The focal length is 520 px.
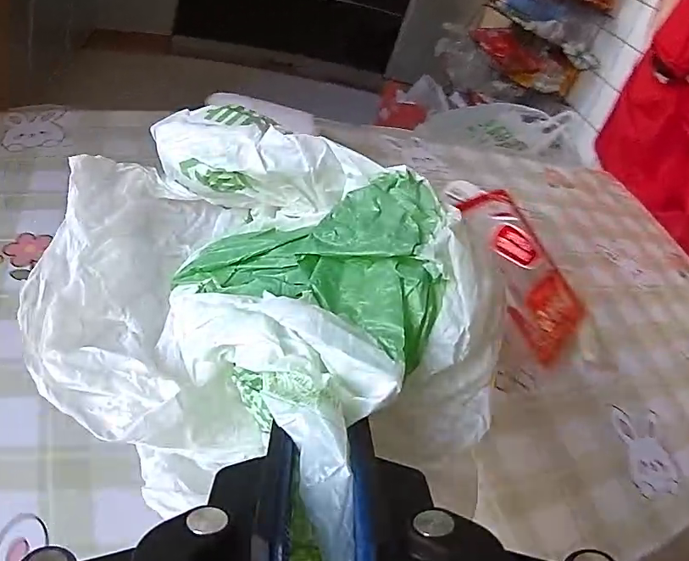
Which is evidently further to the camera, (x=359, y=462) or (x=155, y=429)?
(x=155, y=429)

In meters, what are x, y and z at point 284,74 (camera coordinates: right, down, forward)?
(-0.246, -0.869, 2.071)

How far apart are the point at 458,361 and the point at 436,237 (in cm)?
3.3

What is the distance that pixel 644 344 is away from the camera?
1.677 ft

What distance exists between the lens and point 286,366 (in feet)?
0.383

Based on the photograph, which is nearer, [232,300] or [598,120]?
[232,300]

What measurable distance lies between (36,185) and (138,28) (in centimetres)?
181.1

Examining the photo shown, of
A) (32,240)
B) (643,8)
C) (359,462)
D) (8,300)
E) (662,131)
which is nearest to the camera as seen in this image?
(359,462)

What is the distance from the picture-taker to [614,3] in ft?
4.534

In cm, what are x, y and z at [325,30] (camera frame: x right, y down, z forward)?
(-7.2, -103.6, 199.6)

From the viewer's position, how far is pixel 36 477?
9.28 inches

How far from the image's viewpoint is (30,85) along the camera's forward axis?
4.076 ft

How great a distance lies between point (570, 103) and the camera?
5.289ft

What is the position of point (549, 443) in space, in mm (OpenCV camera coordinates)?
(159, 124, 367)

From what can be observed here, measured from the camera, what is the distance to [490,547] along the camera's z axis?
0.072m

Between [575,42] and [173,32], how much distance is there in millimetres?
1542

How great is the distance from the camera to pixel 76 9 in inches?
57.30

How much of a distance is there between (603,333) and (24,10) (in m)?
1.429

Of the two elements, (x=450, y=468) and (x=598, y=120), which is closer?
(x=450, y=468)

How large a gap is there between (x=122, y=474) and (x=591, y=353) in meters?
0.415

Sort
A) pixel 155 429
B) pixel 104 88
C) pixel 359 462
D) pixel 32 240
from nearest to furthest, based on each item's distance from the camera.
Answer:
pixel 359 462 → pixel 155 429 → pixel 32 240 → pixel 104 88

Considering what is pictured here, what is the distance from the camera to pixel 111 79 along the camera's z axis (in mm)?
1614

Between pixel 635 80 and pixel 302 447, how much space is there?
1293mm
